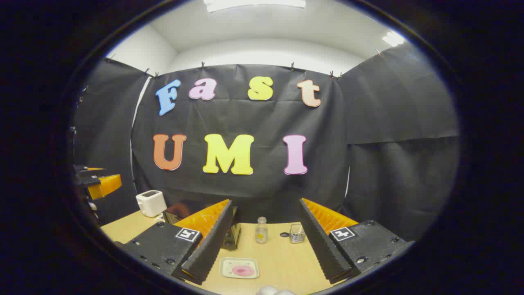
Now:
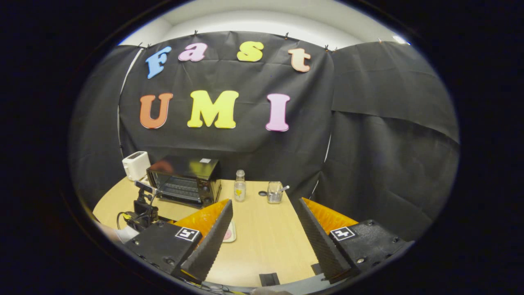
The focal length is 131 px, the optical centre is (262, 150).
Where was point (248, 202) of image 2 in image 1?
[270, 243]
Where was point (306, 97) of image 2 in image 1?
[320, 135]
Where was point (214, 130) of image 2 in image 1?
[231, 176]
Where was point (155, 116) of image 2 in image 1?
[170, 158]
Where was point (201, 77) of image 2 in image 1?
[213, 119]
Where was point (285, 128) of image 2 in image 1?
[304, 170]
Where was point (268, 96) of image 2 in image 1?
[284, 139]
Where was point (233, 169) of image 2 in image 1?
[253, 215]
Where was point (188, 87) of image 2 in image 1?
[201, 130]
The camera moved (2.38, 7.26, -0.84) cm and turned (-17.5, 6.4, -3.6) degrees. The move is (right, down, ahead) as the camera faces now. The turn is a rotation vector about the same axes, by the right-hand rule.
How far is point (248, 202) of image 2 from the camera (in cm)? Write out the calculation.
Same point in image 1: (270, 243)
Lens distortion: too large to triangulate
Depth by eye ≈ 64.2 cm
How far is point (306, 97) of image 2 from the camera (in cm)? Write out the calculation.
Same point in image 1: (320, 135)
Lens distortion: too large to triangulate
Depth by eye ≈ 88.3 cm
